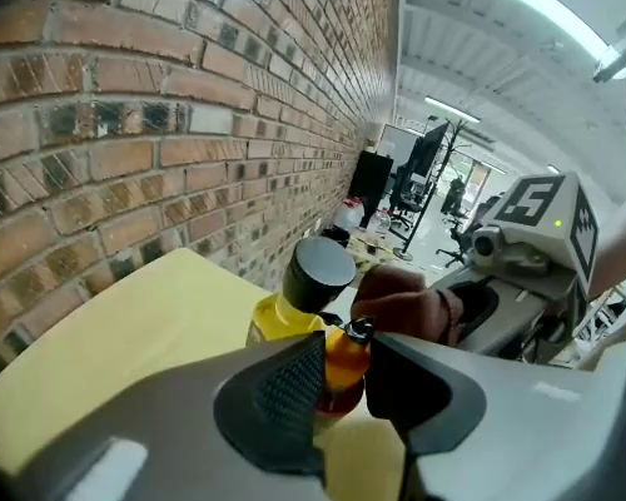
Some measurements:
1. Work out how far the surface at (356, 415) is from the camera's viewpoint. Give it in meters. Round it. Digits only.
0.18
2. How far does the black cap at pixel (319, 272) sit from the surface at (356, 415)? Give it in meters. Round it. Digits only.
0.21
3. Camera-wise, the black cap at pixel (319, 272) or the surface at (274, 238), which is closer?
black cap at pixel (319, 272)
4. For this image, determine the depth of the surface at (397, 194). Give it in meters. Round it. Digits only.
2.68
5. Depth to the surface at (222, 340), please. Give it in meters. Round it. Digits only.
0.25
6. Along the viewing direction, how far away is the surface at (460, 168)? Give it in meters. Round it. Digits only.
3.33
